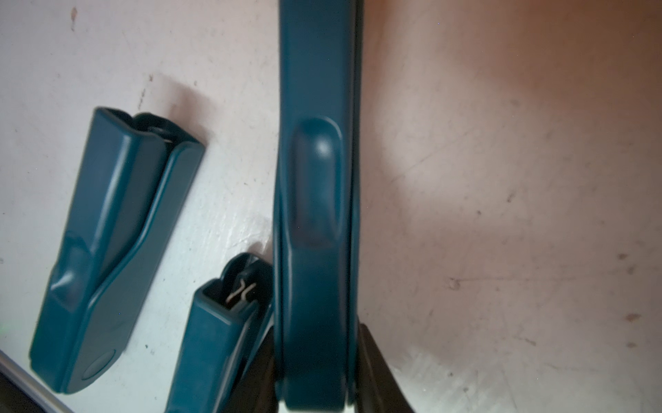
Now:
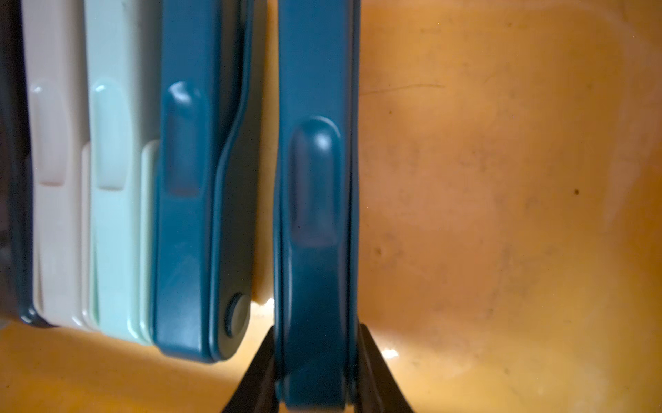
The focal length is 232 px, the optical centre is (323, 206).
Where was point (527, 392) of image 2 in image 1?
out of view
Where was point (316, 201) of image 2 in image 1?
moved
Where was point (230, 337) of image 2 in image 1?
moved
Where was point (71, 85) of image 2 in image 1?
out of view
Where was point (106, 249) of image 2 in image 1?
out of view
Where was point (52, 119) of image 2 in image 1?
out of view
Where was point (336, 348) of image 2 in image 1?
moved
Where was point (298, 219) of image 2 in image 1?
moved
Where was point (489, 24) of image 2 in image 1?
out of view
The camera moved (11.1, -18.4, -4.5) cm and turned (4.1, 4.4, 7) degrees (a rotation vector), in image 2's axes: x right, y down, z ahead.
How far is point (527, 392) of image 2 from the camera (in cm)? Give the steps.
In image 1: out of view, so can't triangulate
Depth by eye: about 10.2 cm
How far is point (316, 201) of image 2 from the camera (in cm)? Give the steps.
In image 1: it moved, so can't triangulate
Depth by eye: about 7.5 cm
